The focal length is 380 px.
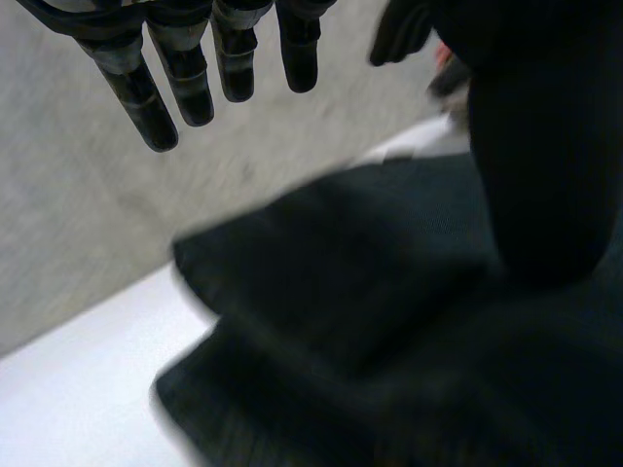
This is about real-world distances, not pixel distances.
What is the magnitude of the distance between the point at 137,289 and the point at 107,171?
0.172 metres

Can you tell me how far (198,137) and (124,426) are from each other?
1.495ft

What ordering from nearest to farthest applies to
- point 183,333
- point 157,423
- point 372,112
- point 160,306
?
point 157,423, point 183,333, point 160,306, point 372,112

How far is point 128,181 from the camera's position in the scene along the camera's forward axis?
0.553m

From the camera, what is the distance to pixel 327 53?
0.720m

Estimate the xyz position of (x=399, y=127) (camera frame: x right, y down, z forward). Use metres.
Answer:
(0.191, -0.239, 0.837)

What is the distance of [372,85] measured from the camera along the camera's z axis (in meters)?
0.786

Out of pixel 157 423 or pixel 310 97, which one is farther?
pixel 310 97

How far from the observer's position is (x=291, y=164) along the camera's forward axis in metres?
0.697

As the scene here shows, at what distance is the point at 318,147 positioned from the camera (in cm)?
72.6

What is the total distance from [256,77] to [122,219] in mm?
319

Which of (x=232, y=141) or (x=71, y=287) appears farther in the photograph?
(x=232, y=141)

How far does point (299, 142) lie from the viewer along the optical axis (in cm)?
70.3

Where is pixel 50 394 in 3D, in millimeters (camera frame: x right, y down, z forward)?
(-232, 140, 334)

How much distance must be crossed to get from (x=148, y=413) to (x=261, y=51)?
588mm

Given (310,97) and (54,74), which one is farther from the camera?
(310,97)

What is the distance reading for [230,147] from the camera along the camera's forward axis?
2.072 ft

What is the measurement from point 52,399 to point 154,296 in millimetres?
168

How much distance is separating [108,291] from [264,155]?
328 millimetres

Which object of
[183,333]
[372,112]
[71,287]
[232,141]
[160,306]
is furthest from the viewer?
[372,112]

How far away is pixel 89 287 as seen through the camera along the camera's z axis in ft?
1.758

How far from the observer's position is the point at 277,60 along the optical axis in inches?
26.17

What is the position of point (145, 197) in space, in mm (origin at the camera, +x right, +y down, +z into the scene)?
(-249, -59, 567)
